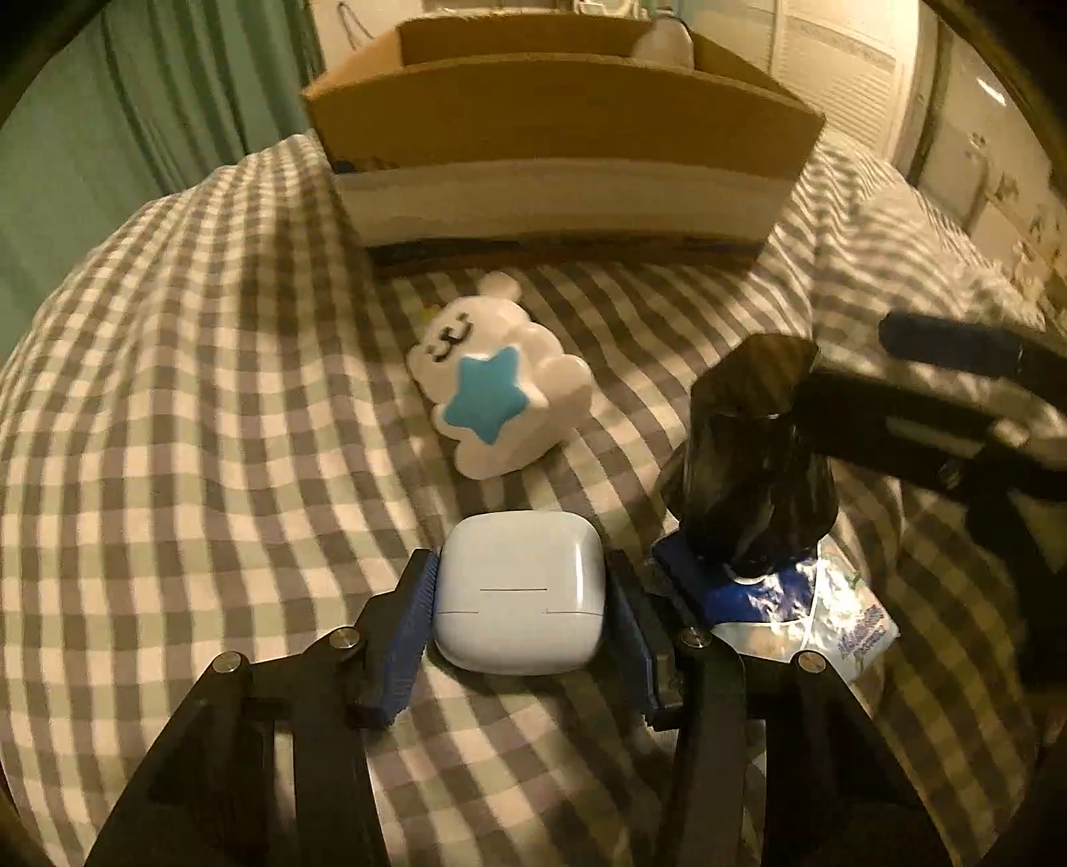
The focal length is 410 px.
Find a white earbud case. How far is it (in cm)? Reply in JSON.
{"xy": [521, 593], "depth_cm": 9.0}
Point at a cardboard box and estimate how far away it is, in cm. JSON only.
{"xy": [567, 134], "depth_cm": 11.2}
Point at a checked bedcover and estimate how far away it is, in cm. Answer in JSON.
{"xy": [199, 467], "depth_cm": 9.6}
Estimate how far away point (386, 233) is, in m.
0.151
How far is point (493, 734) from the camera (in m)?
0.085
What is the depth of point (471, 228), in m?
0.153
